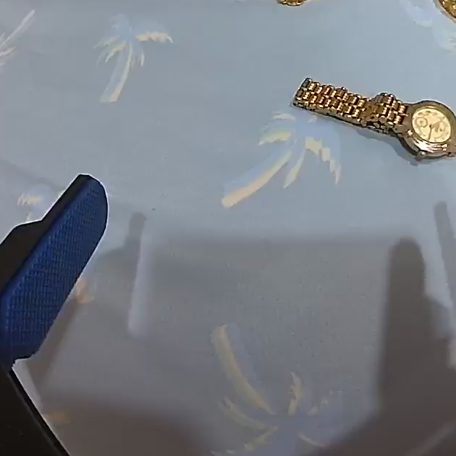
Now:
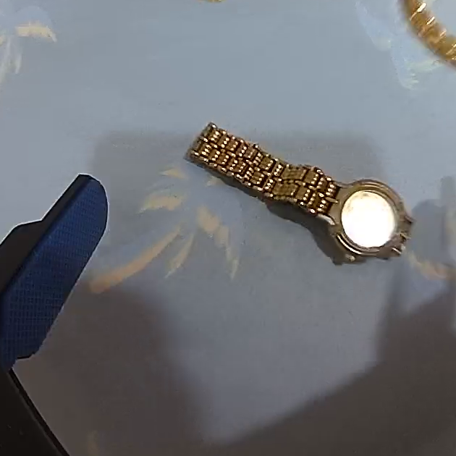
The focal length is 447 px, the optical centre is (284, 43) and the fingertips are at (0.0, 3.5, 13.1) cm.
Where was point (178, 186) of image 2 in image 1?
[287, 125]
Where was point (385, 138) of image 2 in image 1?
[436, 80]
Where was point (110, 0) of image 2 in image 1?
[212, 12]
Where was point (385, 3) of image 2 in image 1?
out of view
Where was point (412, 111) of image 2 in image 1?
[453, 63]
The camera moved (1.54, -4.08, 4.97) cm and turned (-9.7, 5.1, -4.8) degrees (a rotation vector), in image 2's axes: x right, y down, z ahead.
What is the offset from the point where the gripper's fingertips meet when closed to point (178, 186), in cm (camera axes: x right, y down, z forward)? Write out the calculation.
Same point in image 1: (287, 125)
Lens distortion: significant, but it mostly cancels in the depth
Corrected for the turn = (287, 125) rotated by (9.7, -5.1, 4.8) degrees = (244, 47)
Shift in y = 47 − 186 = -139 px
Pixels from centre = 47 − 43 = 4 px
Depth = (focal length × move down − pixels from centre × move ahead) / shift = (447 × (-4.08) − 4 × 4.97) / (-139) = (-1823.76 − 19.88) / (-139) = -1843.64 / (-139) = 13.3 cm
Right of the camera ≈ -3.3 cm
Down from the camera ≈ 4.5 cm
Offset = (right, down, depth) − fingertips = (-3.3, 4.5, 13.3) − (0.0, 3.5, 13.1) = (-3.3, 1.0, 0.2) cm
Between the fingers? maybe
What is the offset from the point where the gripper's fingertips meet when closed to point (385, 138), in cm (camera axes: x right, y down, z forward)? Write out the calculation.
Same point in image 1: (436, 80)
Lens distortion: small
Corrected for the turn = (436, 80) rotated by (9.7, -5.1, 4.8) degrees = (392, 15)
Shift in y = 15 − 138 = -123 px
Pixels from centre = 15 − 43 = -28 px
Depth = (focal length × move down − pixels from centre × move ahead) / shift = (447 × (-4.08) − (-28) × 4.97) / (-123) = (-1823.76 − (-139.16)) / (-123) = -1684.6 / (-123) = 13.7 cm
Right of the camera = (x − centre x) × depth / focal length = (385 − 284) × 13.7 / 447 = 3.1 cm
Down from the camera = (y − centre y) × depth / focal length = (138 − 43) × 13.7 / 447 = 2.9 cm
Offset = (right, down, depth) − fingertips = (3.1, 2.9, 13.7) − (0.0, 3.5, 13.1) = (3.1, -0.6, 0.6) cm
Between the fingers? maybe
